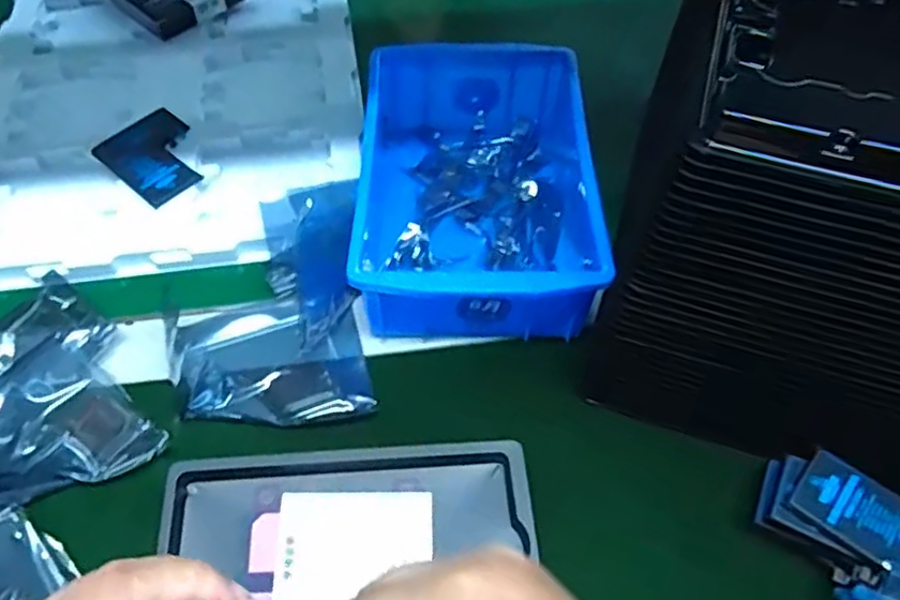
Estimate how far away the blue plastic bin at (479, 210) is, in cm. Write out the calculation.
Opposite edges: (479, 44), (479, 338)
Physical span ≈ 17.7 cm
Apparent span = 338 − 44 = 294 px
Focal length ≈ 690 px
Depth = focal length × physical span / apparent span = 690 × 17.7 / 294 = 41.5 cm
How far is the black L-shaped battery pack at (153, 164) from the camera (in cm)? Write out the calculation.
Opposite edges: (112, 173), (188, 125)
Physical span ≈ 6.1 cm
Apparent span = √((188 − 112)² + (173 − 125)²) = 90 px
Depth = focal length × physical span / apparent span = 690 × 6.1 / 90 = 46.8 cm
